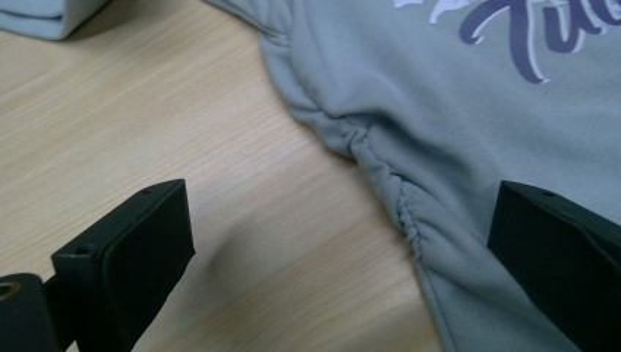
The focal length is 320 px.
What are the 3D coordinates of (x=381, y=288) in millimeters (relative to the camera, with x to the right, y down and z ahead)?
(22, 35, 98)

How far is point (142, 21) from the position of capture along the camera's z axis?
0.141m

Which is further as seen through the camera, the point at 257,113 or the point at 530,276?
the point at 257,113

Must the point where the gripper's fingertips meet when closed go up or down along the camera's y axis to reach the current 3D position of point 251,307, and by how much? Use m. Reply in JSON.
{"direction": "down", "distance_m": 0.034}

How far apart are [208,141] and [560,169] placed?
11.4 cm

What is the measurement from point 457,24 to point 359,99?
0.159 feet

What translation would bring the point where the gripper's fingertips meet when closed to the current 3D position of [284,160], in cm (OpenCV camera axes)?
(-1.9, -1.3, 0.0)

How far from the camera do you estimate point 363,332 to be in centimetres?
9.5

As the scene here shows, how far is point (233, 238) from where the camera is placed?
107mm

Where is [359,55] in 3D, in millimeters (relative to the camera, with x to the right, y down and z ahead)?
(16, -40, 104)

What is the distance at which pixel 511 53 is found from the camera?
0.104 meters

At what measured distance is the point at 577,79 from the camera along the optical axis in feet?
0.329

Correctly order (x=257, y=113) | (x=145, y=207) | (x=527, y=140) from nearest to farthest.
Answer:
(x=145, y=207) → (x=527, y=140) → (x=257, y=113)

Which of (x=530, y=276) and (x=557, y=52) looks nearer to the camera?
(x=530, y=276)

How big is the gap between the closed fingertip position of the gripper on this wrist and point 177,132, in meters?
0.065

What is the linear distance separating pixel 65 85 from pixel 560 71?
0.187 metres

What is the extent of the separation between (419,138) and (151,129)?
98 mm

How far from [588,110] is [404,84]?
5.6cm

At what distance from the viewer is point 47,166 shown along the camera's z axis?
122 mm

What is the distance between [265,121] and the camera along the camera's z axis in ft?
0.392

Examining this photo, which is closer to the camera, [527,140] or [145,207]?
[145,207]

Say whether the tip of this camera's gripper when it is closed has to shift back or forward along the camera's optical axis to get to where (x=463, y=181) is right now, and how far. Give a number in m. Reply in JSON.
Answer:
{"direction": "back", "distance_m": 0.022}

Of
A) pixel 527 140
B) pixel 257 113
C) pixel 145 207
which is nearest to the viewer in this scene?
pixel 145 207

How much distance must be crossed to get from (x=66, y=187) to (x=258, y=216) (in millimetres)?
75

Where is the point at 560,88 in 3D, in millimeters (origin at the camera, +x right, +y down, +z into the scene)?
(79, -28, 100)

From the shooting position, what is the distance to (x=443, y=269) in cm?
8.5

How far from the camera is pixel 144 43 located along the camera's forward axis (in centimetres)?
13.7
